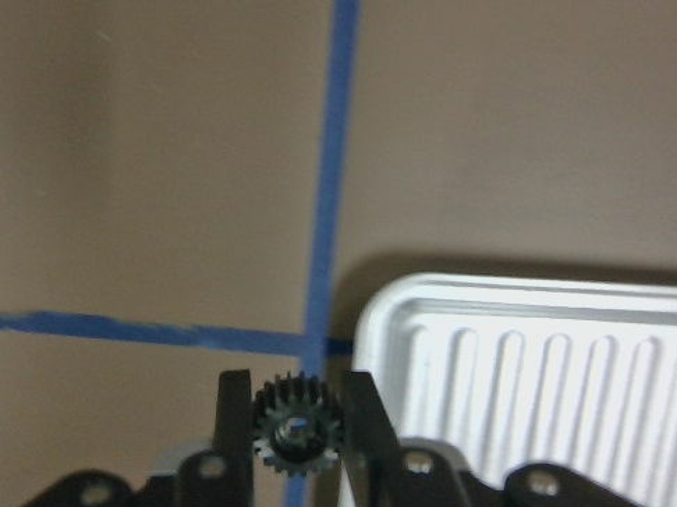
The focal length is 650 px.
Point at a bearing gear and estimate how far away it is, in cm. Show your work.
Position in the image: (298, 435)
Edges: (298, 375), (298, 474)
Size in pixels = 474 − 375 = 99 px
Actual size ≈ 2.3 cm
Distance = focal length × actual size / size in pixels = 650 × 2.3 / 99 = 15.1 cm
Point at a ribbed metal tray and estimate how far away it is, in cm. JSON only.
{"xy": [516, 372], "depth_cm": 27.2}
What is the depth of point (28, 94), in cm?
25.7
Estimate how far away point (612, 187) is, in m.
0.269
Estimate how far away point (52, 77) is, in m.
0.256
